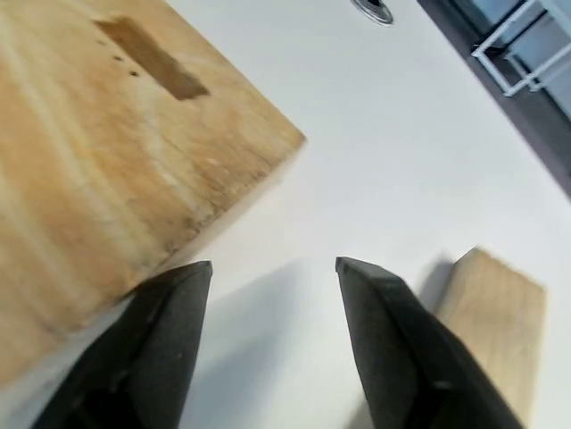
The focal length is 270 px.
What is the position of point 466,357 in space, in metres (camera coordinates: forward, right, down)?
(0.057, 0.038, 0.026)

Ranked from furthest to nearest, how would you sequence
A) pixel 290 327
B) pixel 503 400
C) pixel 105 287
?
pixel 290 327, pixel 105 287, pixel 503 400

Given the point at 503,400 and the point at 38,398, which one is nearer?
the point at 503,400

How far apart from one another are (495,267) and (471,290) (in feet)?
0.094

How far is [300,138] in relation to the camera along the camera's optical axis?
0.126 m

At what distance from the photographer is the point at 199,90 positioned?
11.3 centimetres

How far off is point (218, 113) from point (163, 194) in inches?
1.78

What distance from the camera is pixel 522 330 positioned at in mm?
136

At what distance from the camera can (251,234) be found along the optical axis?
124 mm

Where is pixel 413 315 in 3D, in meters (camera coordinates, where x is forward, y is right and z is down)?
(0.063, 0.030, 0.019)

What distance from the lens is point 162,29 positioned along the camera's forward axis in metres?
0.119

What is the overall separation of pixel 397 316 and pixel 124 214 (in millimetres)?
80

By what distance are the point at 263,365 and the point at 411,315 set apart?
2.55 inches

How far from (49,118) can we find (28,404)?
0.286ft

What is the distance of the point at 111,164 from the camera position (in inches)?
3.36

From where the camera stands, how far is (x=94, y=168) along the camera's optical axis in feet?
0.272

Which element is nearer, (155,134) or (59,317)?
(59,317)

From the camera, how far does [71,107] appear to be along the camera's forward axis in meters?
0.088

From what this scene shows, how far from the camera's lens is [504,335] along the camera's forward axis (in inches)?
5.12

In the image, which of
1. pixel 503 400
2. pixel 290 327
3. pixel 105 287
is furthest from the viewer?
pixel 290 327

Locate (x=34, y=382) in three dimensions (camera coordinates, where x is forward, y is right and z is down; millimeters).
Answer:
(70, -66, 39)

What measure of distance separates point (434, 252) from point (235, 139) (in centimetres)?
13.9

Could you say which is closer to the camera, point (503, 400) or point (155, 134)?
point (503, 400)
